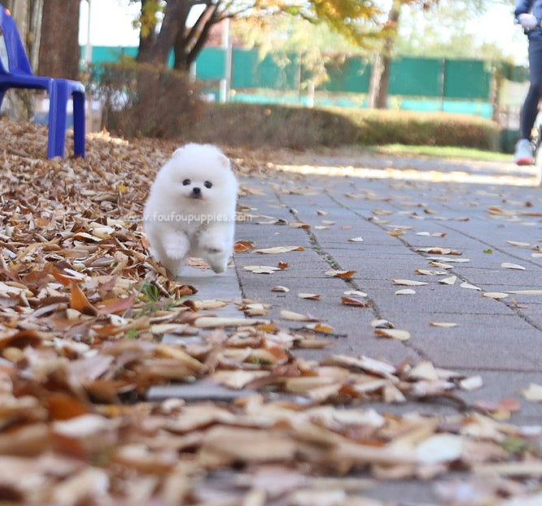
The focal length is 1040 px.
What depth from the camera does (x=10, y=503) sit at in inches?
63.4

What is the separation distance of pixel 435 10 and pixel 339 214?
24.7 meters

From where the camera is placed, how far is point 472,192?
9963 mm

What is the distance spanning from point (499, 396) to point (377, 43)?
87.9 ft

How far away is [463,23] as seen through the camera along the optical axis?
3655 centimetres

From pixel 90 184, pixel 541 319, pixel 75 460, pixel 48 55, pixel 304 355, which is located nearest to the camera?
pixel 75 460

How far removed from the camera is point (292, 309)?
3.54 metres

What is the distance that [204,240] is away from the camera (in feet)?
13.0

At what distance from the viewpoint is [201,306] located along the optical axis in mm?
3461

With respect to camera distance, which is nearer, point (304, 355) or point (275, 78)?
point (304, 355)

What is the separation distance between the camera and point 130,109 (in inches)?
494

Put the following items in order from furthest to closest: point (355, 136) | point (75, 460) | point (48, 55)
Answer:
point (355, 136) → point (48, 55) → point (75, 460)

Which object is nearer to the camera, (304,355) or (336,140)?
(304,355)

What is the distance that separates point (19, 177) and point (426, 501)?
17.4 ft

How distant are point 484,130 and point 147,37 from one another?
10.9m

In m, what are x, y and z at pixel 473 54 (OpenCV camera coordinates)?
(8.11, -7.96, 41.45)

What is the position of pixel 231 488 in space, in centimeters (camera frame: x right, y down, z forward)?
(-7, 41, 184)

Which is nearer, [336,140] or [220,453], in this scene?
[220,453]

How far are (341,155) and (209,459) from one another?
54.4 feet

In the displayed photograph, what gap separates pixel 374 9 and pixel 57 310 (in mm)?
17018

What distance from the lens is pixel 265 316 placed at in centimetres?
339

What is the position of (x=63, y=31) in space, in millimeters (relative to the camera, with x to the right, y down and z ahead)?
(-2266, -2415, 11098)

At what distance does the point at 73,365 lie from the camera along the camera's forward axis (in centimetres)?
250
